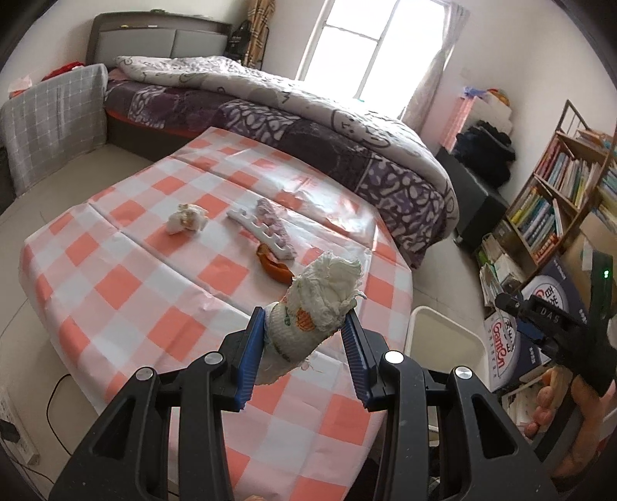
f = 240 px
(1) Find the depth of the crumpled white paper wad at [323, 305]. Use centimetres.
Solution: about 11.2 cm
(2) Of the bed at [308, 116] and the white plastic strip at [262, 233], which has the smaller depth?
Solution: the white plastic strip
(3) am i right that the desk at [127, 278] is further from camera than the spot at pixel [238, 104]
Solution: no
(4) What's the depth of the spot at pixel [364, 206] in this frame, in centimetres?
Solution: about 58.5 cm
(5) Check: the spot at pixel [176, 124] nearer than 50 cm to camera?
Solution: no
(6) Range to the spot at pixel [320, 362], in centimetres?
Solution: about 27.4 cm
